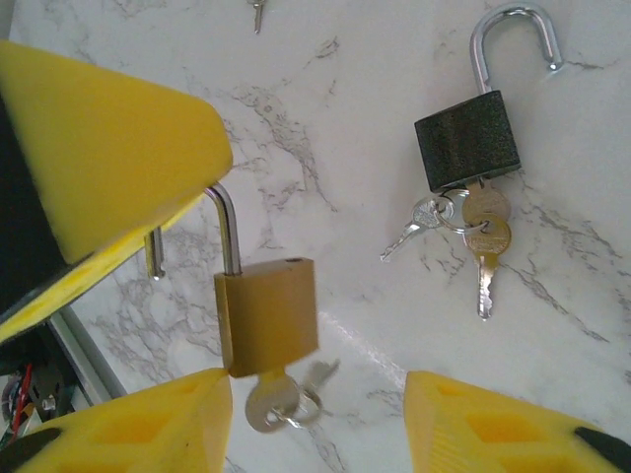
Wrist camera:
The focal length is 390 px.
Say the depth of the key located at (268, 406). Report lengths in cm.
9.2 cm
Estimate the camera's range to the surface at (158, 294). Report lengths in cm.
27.0 cm
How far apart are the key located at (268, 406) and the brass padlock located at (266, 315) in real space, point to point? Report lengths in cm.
2.3 cm
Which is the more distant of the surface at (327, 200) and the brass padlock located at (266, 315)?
the surface at (327, 200)
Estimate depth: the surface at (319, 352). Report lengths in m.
0.189 m
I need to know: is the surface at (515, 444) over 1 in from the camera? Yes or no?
yes
